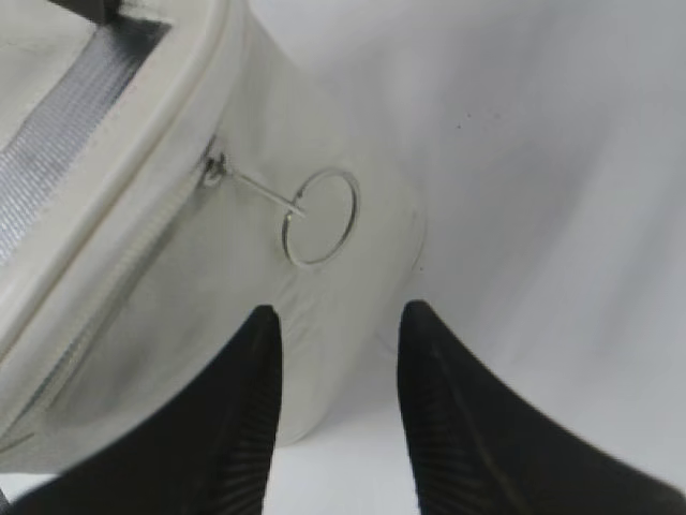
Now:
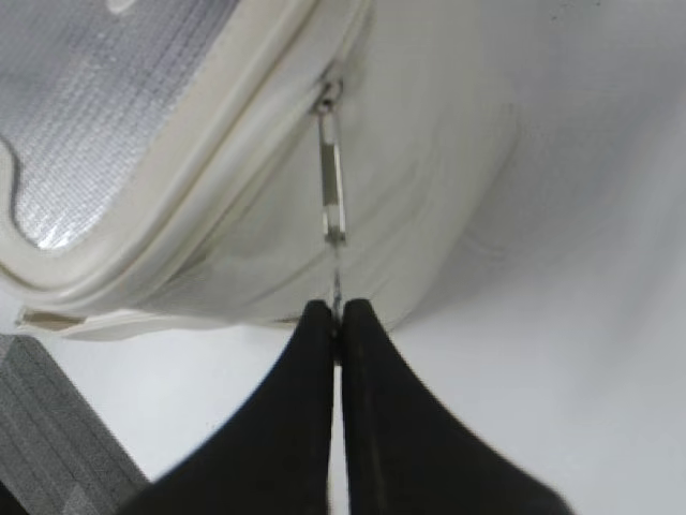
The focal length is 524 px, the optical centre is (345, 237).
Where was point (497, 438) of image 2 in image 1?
out of view
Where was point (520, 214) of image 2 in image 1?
hidden
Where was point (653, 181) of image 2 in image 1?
[542, 309]
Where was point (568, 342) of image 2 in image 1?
hidden
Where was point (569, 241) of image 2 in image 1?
hidden
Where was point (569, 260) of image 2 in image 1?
hidden
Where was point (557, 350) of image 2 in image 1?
hidden
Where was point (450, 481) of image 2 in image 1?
on the gripper
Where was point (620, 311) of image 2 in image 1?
hidden
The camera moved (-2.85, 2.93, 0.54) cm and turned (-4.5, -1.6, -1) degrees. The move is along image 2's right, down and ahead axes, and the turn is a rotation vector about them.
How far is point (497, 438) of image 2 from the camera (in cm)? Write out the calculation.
Match in image 1: out of view, so can't triangulate
Depth: about 18.0 cm
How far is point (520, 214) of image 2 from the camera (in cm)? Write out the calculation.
Match in image 1: hidden, so can't triangulate
Depth: about 18.8 cm
